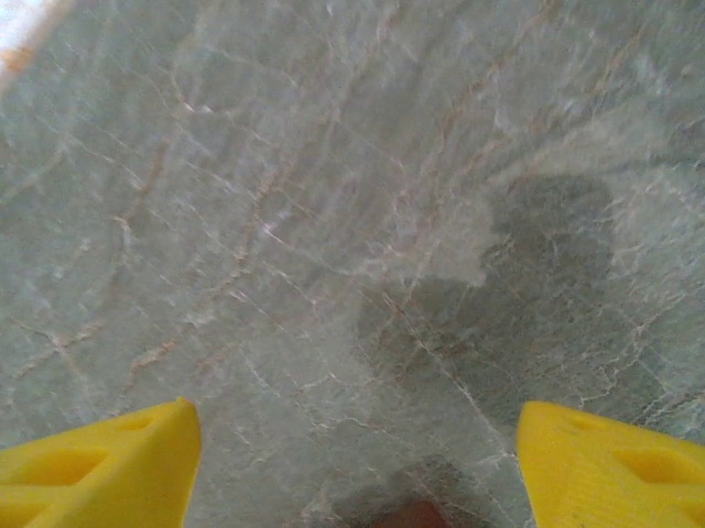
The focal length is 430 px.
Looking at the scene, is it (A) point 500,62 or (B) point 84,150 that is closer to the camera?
(A) point 500,62

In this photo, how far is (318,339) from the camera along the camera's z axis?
0.449ft

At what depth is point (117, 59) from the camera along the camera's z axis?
159 mm

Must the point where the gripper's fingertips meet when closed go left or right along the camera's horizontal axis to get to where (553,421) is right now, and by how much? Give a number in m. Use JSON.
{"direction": "right", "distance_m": 0.036}

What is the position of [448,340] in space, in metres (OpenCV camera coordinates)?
(0.026, 0.022, 0.121)

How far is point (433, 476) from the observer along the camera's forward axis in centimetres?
12.6

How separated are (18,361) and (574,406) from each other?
9.18 inches

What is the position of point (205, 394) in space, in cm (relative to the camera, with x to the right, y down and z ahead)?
(-5.6, 4.9, 15.7)

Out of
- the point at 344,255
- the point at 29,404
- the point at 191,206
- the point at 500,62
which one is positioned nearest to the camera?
the point at 500,62

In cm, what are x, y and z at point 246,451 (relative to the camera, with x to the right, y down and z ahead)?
(-3.9, 6.8, 15.2)

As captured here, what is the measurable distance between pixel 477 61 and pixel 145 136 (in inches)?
4.66

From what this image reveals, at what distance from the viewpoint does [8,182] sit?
190 millimetres

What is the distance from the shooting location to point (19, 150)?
0.609 ft

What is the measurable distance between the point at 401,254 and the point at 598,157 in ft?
0.181

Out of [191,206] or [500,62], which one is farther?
[191,206]

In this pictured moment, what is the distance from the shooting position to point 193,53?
5.73 inches

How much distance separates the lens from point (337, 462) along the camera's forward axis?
13.8 cm

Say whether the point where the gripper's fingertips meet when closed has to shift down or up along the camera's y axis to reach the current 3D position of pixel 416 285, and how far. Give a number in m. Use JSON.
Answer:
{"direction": "up", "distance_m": 0.028}

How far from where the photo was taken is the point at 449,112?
0.377 feet

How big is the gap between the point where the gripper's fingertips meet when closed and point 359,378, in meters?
0.039

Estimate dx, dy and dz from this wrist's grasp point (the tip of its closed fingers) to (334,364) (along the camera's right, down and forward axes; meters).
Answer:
(-0.007, -0.002, 0.042)

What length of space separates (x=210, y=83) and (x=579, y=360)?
0.140 m

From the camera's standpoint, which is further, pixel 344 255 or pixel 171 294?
pixel 171 294

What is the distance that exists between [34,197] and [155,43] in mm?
91

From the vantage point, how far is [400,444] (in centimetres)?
12.9

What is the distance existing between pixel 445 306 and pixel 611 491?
6.4 centimetres

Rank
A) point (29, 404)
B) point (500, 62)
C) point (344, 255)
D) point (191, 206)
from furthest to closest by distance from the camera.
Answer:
point (29, 404) > point (191, 206) > point (344, 255) > point (500, 62)
